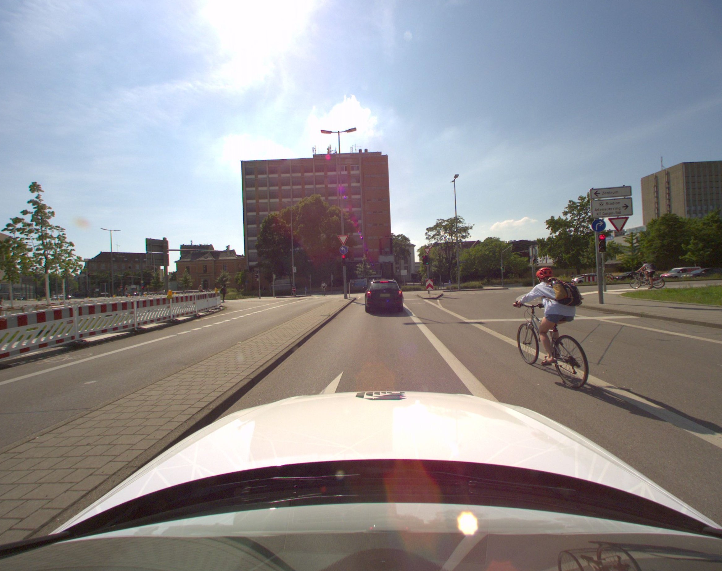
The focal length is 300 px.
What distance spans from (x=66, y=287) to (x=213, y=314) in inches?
2763

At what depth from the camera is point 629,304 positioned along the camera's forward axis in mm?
12022

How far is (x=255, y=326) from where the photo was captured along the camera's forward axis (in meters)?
10.3

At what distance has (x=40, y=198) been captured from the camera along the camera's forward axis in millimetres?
12679

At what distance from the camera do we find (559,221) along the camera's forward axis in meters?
50.7

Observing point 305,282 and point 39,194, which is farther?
point 305,282

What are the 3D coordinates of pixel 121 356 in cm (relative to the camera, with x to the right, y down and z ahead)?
(-532, 155, 702)

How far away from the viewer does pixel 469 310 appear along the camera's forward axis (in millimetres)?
13241

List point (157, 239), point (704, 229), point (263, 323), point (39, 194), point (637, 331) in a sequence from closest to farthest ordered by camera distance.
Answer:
point (637, 331) < point (263, 323) < point (39, 194) < point (157, 239) < point (704, 229)

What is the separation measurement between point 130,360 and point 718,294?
20.1 metres

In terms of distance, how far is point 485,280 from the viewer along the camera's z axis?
5382 cm

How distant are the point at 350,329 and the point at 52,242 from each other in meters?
13.4

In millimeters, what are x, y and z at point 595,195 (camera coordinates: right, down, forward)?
(10557, -3994, 12815)

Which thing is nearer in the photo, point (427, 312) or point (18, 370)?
point (18, 370)

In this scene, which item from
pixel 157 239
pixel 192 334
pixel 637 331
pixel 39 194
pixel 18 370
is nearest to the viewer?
pixel 18 370

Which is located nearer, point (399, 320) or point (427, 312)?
point (399, 320)

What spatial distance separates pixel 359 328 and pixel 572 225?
5914 cm

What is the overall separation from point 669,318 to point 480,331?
6482 mm

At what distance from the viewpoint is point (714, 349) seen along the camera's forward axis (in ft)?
17.9

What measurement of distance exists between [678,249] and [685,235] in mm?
2987

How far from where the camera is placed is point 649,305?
11.5 metres

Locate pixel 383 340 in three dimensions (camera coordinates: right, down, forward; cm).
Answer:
(57, 132, 731)

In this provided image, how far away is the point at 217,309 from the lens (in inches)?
753
